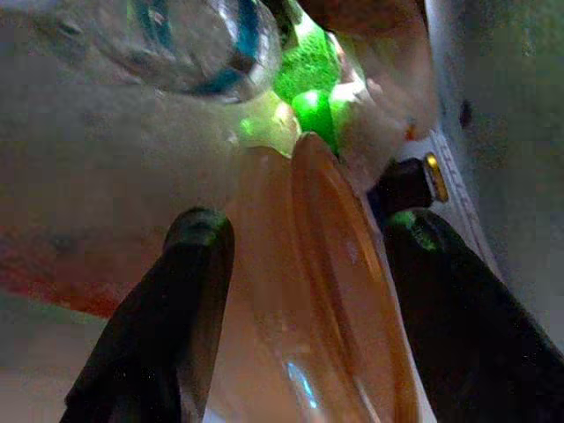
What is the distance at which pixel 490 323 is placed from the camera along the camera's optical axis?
0.197 feet

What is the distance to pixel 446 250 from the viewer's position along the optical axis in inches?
2.93

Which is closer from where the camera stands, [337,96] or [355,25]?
[355,25]

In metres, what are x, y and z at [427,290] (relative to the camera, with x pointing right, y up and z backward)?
(0.029, -0.016, -0.074)

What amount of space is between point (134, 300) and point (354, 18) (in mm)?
259

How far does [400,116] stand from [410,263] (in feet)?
1.069

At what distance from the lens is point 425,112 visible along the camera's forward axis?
36.6 cm

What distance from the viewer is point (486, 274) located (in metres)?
0.069

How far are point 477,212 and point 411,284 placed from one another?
41.2 centimetres

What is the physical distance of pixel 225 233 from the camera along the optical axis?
0.090 metres

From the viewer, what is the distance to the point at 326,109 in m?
0.346

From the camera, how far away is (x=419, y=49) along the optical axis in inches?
11.46

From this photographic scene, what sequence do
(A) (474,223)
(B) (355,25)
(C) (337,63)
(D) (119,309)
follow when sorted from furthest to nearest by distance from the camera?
(A) (474,223) → (C) (337,63) → (B) (355,25) → (D) (119,309)

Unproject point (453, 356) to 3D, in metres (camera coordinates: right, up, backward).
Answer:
(0.031, -0.026, -0.065)

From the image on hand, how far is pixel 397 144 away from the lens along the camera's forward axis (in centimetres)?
38.7

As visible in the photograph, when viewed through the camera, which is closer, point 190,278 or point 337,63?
point 190,278
